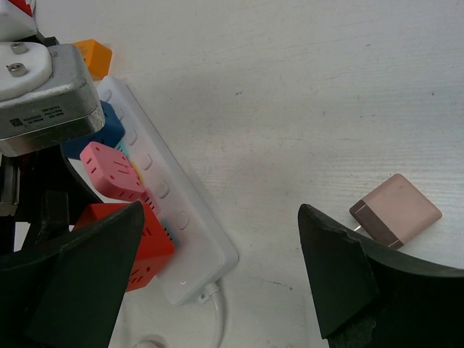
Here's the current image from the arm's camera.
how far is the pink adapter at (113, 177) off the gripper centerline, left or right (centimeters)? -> left 11 cm
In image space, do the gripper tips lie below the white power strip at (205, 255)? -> no
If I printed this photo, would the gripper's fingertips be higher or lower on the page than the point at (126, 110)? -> lower
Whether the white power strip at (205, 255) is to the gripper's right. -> no
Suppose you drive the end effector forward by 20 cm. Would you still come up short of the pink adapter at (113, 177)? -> no
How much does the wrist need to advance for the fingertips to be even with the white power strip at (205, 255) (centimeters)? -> 3 cm
